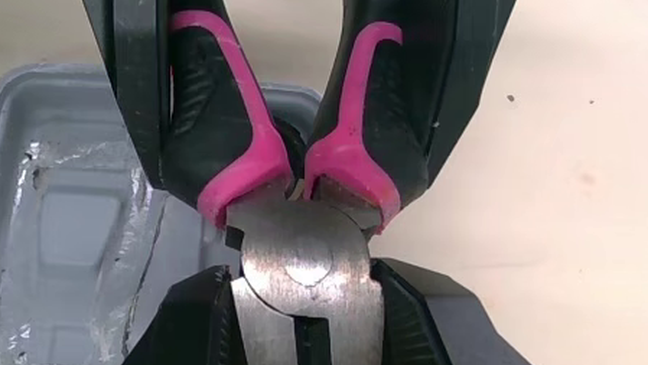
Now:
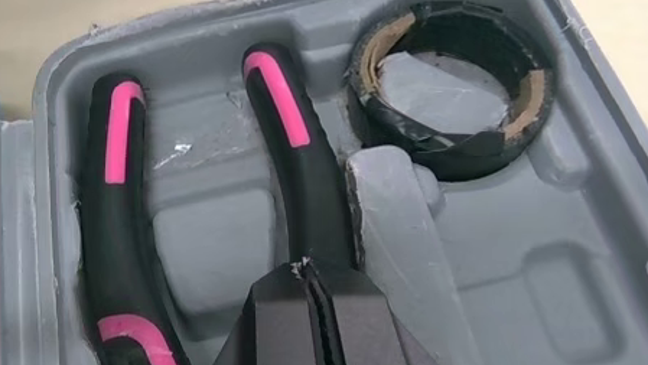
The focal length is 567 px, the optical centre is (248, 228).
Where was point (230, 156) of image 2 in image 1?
[103, 172]
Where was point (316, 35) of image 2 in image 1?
hidden
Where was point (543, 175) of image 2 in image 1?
hidden
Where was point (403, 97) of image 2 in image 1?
hidden
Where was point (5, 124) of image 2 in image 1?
out of view
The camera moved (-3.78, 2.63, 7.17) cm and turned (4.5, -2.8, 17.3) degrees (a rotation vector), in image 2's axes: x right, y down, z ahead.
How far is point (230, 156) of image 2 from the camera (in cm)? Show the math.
Same point in image 1: (103, 172)
Lens distortion: small
Without the rotation = (103, 172) rotated by (-4.5, 2.8, -17.3) degrees = (129, 257)
Disparity in x = 129 - 230 = -101 px
Pixels from centre = 129 - 248 = -119 px
Depth = (focal length * move right - pixels from centre * move ahead) / disparity = (567 * (-3.78) - (-119) * 7.17) / (-101) = (-2143.26 - (-853.23)) / (-101) = -1290.03 / (-101) = 12.8 cm
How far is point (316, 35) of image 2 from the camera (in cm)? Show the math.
Same point in image 1: hidden, so can't triangulate
Estimated depth ≈ 13.2 cm
